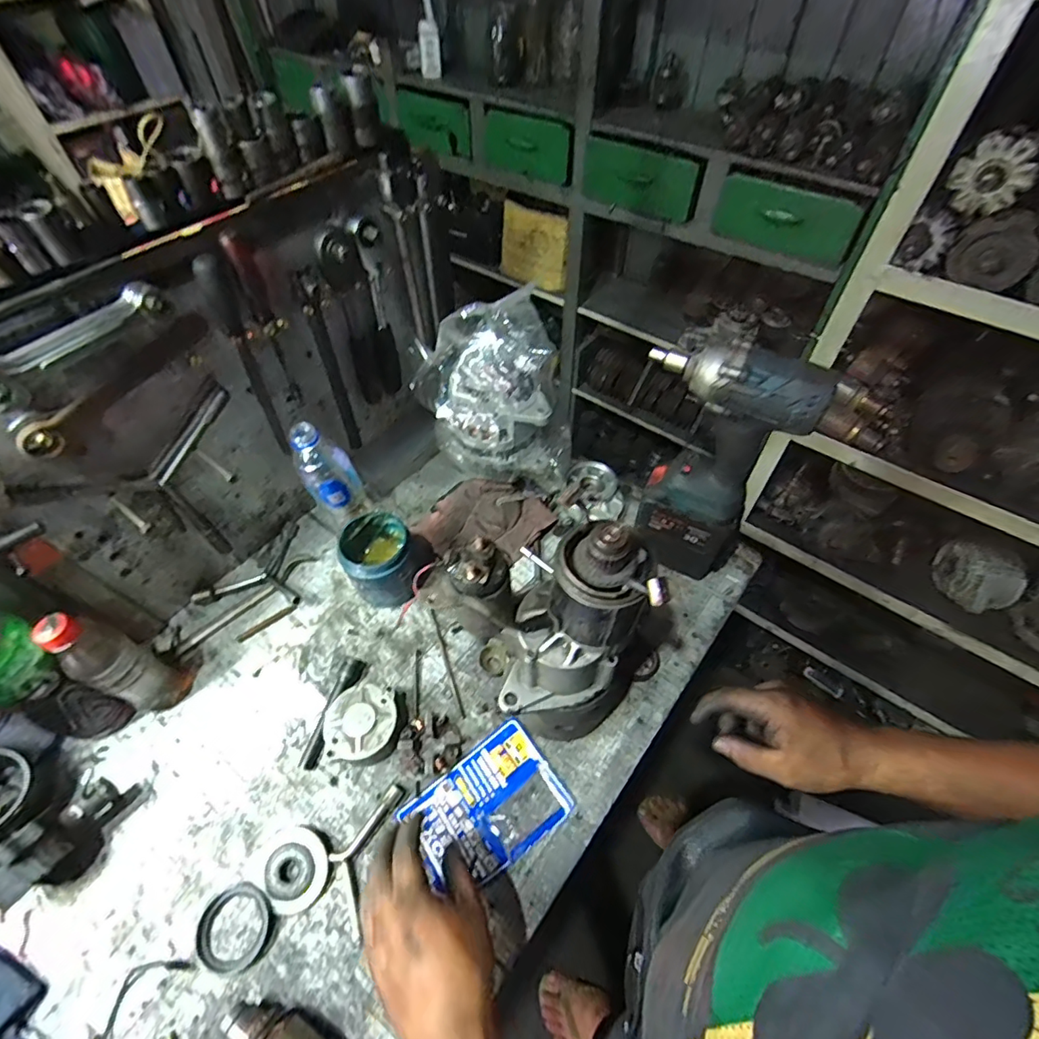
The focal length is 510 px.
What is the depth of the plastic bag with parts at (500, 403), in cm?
72.6
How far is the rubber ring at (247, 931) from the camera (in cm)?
49.0
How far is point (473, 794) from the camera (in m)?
0.540
